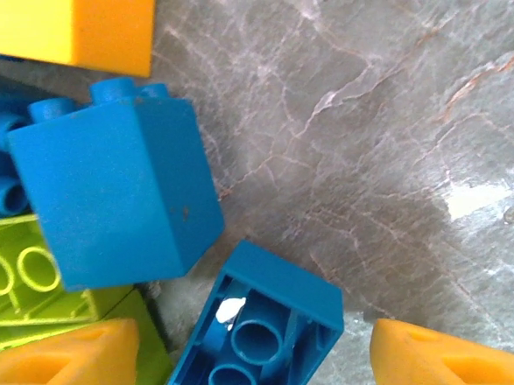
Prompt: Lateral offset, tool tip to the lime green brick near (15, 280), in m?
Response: left: 0.069 m

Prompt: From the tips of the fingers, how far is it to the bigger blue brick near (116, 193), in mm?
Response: 53 mm

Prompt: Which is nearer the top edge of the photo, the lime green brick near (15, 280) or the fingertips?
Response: the lime green brick near (15, 280)

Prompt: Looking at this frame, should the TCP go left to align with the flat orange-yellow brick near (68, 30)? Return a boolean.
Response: true

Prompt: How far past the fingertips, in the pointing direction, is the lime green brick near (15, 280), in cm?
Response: 1.0 cm

